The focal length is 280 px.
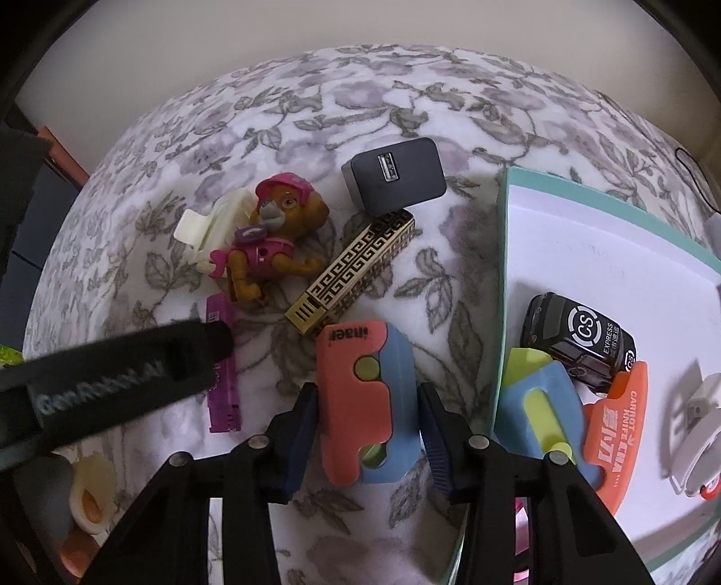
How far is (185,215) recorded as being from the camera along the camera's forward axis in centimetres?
14.2

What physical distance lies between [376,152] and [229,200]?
0.304 ft

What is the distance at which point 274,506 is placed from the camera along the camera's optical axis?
112 millimetres

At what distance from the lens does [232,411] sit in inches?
4.83

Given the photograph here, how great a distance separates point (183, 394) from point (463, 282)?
128mm

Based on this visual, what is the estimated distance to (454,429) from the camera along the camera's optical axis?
0.084 meters

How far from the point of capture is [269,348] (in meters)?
0.139

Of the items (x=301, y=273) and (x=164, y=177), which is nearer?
(x=301, y=273)

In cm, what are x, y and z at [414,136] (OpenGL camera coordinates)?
(3.6, 13.2, -17.0)

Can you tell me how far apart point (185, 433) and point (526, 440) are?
0.176 m

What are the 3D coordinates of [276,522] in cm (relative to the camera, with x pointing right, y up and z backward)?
(-4.6, -10.7, -10.9)

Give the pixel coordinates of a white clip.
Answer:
(696, 419)

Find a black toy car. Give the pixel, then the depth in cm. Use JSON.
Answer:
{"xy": [579, 344], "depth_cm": 8.7}

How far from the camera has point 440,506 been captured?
0.103m

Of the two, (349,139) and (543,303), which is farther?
(349,139)

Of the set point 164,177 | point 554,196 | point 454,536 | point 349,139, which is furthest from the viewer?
point 164,177

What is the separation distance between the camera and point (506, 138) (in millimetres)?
153

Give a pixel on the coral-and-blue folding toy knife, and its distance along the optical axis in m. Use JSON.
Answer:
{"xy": [363, 396], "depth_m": 0.107}

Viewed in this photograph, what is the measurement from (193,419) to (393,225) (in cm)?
15.6

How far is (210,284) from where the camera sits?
15.8cm

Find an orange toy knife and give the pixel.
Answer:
(618, 428)
